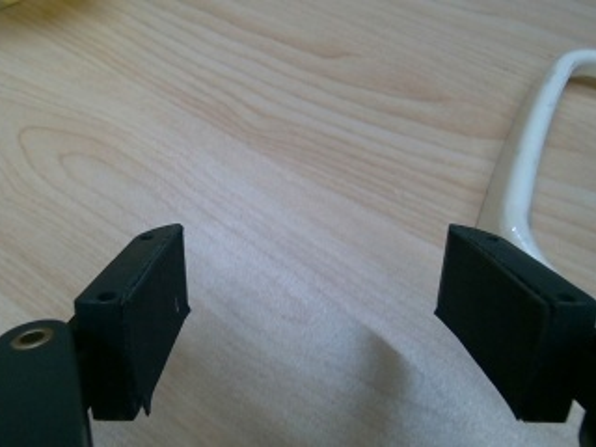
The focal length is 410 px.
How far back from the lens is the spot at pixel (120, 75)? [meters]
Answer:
0.170 meters
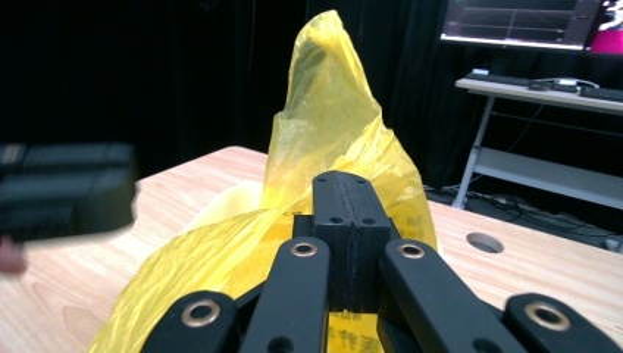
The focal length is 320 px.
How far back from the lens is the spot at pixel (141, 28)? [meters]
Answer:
1.171 meters
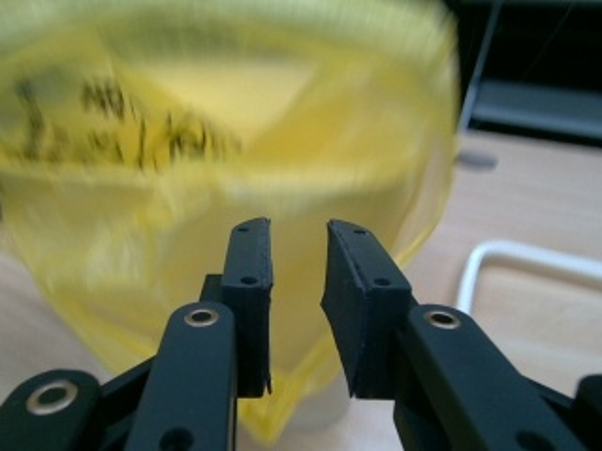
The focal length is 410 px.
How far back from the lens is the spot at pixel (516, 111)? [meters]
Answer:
1.726 meters
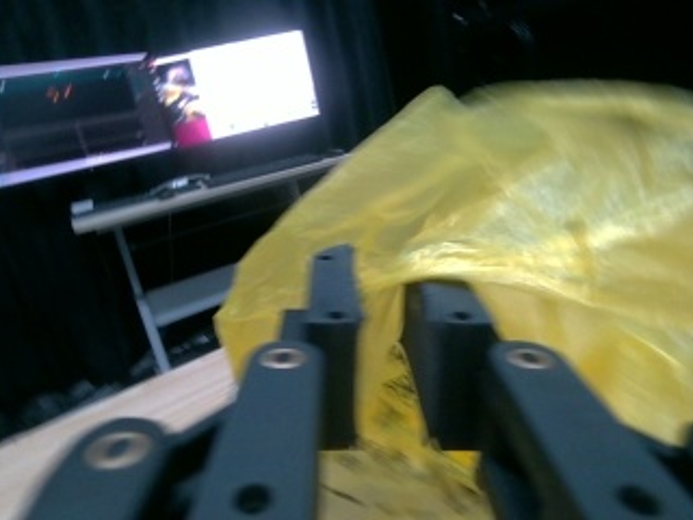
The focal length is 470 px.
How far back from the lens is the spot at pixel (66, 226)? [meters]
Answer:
1.779 meters
